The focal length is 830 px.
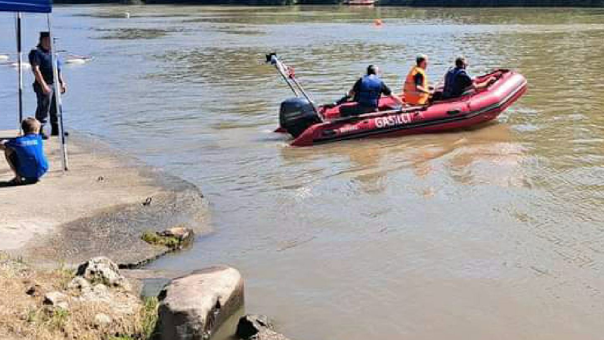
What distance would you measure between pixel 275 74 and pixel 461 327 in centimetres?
1443

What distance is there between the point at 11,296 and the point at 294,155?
6146mm

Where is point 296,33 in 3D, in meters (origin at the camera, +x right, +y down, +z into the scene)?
(-0.21, -5.61, 33.98)

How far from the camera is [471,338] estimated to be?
5265 mm

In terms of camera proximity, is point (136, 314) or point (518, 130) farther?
point (518, 130)

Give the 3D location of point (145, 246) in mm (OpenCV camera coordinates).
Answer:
(-1266, 617, 6711)

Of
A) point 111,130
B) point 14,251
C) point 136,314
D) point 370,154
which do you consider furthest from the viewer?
point 111,130

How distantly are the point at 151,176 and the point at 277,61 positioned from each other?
2.61 metres

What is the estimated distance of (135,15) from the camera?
56.3m

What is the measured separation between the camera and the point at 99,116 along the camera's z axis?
14.3m

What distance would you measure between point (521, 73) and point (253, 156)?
990 cm

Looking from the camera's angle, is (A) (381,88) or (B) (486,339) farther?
(A) (381,88)

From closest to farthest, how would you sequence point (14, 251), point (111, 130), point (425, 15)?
point (14, 251) → point (111, 130) → point (425, 15)

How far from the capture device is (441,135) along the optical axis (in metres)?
12.0

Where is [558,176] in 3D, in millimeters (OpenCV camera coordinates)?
(2920, 68, 9491)

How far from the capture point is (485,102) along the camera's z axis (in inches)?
483

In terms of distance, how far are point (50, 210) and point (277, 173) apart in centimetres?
315

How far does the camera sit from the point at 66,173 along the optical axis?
892 centimetres

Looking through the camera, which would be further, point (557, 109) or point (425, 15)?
point (425, 15)

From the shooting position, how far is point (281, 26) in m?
38.8

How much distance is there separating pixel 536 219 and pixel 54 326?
15.7 feet

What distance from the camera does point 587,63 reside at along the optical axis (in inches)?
791

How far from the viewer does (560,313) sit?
5632 mm
